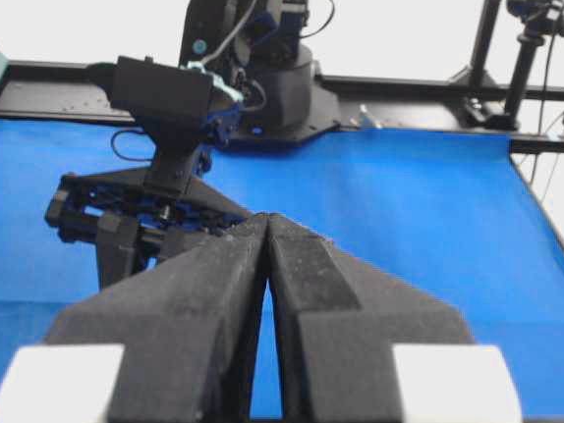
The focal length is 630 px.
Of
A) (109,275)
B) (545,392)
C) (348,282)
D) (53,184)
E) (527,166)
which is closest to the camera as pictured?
(348,282)

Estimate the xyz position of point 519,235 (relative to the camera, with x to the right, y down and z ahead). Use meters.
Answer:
(0.238, 0.024, 0.635)

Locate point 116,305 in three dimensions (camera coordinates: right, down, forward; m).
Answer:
(-0.017, 0.009, 0.062)

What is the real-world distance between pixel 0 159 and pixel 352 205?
0.381 m

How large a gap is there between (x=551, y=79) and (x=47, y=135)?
0.713 metres

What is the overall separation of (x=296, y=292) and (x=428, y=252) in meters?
0.549

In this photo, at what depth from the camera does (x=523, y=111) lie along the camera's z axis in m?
0.886

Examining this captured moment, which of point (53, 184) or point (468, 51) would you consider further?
point (468, 51)

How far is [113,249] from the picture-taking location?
353 mm

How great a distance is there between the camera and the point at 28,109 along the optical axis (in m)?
0.763

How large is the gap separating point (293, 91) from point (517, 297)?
339 millimetres

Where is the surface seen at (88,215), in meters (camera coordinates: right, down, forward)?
(-0.116, 0.002, 0.371)

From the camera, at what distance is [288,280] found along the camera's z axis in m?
0.073

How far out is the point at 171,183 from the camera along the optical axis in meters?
0.382

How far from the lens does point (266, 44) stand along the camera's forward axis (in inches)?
27.90

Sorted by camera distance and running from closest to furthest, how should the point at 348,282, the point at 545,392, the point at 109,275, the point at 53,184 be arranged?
the point at 348,282, the point at 109,275, the point at 545,392, the point at 53,184

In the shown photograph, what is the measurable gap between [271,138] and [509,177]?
0.275 metres

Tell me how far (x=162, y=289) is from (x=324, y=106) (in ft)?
2.483

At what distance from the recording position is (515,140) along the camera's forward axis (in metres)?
0.783

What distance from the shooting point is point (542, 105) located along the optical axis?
0.916 meters

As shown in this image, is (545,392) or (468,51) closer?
(545,392)

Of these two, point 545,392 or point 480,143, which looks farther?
point 480,143

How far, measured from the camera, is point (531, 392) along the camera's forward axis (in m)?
0.476
